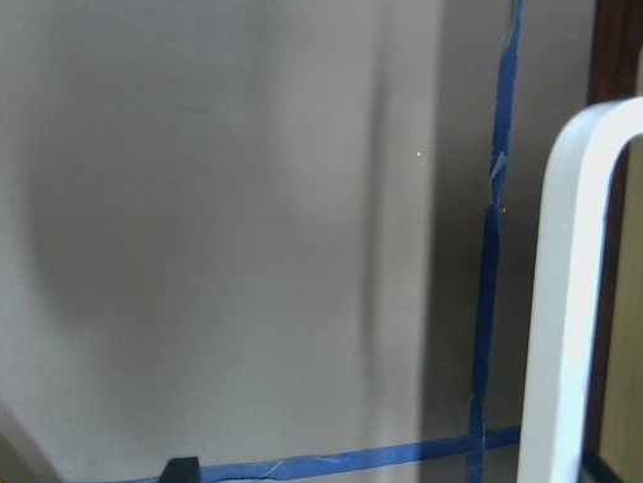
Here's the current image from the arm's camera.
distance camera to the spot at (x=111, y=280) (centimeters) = 23.3
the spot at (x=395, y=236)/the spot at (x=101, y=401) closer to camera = spot at (x=101, y=401)
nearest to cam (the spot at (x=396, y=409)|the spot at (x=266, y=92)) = spot at (x=266, y=92)
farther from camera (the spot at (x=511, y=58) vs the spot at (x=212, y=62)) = spot at (x=511, y=58)
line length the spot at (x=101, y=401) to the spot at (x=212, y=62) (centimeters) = 14.4
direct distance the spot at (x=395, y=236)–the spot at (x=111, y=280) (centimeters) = 12.6
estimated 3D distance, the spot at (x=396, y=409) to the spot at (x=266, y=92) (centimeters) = 16.1
